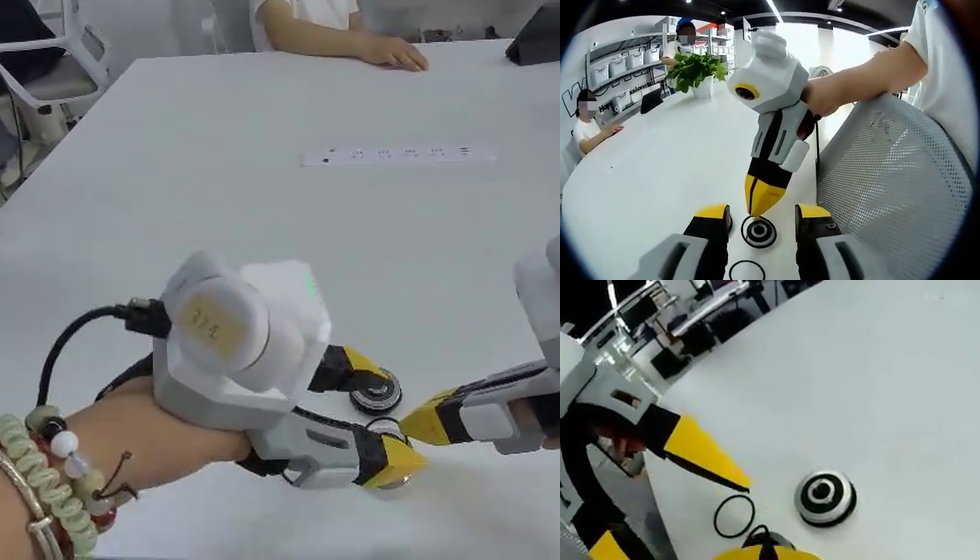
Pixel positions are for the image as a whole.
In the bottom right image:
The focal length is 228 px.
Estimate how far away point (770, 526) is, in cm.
17.1
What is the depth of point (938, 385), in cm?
17.6
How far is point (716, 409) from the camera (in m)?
0.333
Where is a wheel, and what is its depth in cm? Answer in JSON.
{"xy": [825, 497], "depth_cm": 14.7}
